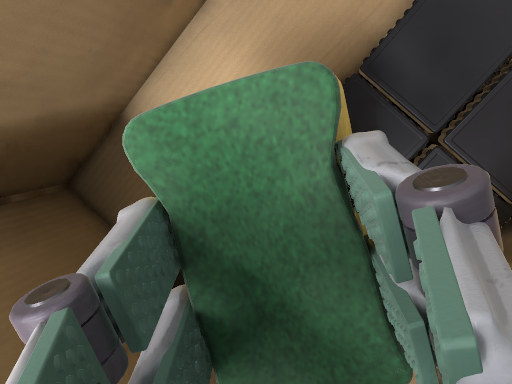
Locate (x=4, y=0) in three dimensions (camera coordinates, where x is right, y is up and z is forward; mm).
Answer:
(-106, 81, 201)

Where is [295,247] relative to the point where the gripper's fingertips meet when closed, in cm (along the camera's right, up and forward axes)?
(0.6, 0.6, 0.4)

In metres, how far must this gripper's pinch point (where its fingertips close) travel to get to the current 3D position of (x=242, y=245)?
0.012

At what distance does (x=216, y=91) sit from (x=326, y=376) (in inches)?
3.40

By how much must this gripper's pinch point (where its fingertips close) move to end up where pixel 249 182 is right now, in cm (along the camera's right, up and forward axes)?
(-0.7, 2.4, 0.2)

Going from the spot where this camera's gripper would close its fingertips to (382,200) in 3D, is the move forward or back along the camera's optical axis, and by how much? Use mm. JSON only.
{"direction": "back", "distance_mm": 38}

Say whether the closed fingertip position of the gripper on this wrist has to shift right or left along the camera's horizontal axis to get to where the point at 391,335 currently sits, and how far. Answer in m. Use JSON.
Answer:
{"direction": "right", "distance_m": 0.032}

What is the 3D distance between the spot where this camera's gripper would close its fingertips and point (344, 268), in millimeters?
19

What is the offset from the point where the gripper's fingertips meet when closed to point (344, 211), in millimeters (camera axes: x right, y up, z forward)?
(18, 16, -2)

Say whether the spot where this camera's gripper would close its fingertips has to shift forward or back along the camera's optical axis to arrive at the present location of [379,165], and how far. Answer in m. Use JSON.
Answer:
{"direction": "back", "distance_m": 0.027}

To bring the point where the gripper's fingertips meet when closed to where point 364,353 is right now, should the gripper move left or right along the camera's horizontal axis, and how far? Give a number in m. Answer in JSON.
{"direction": "right", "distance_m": 0.026}

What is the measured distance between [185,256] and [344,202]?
45mm

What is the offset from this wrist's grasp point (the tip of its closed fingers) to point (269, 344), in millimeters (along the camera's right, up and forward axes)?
(-1, -22, 9)

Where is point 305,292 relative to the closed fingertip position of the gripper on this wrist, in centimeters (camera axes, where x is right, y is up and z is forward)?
(0.9, -0.7, 0.6)

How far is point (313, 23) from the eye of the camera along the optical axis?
13.66 inches

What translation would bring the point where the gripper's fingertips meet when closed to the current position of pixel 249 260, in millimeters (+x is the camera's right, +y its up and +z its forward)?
(-7, 2, 6)

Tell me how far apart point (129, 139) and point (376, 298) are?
7.9 centimetres

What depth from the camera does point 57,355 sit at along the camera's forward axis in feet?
0.246

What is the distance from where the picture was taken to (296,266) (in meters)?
0.132

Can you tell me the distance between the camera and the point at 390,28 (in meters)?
0.337
